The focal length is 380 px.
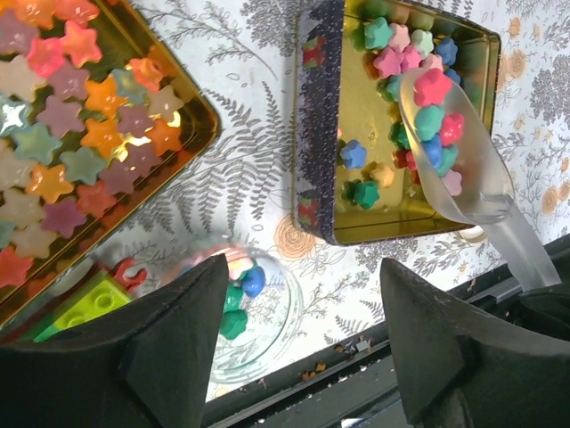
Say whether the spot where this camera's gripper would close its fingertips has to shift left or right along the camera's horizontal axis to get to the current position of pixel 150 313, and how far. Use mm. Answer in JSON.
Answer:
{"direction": "left", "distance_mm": 38}

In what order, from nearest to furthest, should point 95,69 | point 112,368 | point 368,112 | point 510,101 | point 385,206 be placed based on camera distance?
1. point 112,368
2. point 95,69
3. point 368,112
4. point 385,206
5. point 510,101

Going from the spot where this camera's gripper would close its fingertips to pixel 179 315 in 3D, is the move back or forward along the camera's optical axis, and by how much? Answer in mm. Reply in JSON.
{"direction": "back", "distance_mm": 54}

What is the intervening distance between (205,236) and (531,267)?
0.238 metres

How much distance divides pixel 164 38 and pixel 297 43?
0.094m

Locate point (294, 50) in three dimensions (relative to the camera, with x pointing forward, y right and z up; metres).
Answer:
(0.281, 0.007, 0.120)

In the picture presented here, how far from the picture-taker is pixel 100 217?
0.232 meters

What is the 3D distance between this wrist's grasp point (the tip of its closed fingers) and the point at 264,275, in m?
0.142

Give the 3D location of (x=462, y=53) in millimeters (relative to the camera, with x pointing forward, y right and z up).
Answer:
(341, 163, 147)

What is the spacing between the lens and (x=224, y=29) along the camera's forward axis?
0.256 meters

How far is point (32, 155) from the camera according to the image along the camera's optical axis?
0.688ft

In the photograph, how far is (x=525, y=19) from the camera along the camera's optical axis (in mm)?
409

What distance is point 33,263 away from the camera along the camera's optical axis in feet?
0.722

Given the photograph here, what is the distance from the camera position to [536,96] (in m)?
0.445

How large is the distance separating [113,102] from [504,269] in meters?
0.510

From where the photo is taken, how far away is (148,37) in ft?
0.662

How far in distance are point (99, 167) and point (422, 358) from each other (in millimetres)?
203

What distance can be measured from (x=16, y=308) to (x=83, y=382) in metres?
0.183

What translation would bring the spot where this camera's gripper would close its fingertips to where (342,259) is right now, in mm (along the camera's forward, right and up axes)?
(190, 45, -20)

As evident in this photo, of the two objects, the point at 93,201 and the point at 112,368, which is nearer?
the point at 112,368

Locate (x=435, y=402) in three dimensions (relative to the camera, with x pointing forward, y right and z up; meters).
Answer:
(0.083, 0.034, -0.042)

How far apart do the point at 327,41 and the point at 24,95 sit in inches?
6.86

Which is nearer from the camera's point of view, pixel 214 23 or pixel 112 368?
pixel 112 368

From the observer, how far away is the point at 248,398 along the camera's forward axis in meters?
0.336

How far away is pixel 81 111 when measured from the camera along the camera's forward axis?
22.0 cm

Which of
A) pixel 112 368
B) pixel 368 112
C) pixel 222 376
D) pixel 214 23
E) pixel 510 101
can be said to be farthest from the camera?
pixel 510 101

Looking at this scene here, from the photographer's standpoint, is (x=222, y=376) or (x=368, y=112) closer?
(x=222, y=376)
